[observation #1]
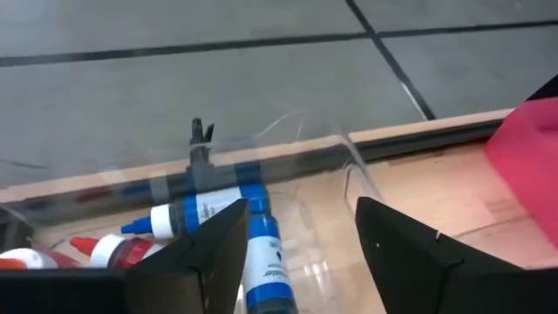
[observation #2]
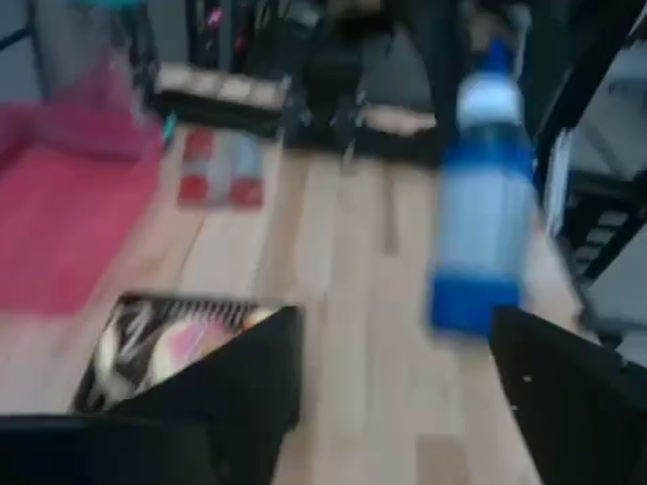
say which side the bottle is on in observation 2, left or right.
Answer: right
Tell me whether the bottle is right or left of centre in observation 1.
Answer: left
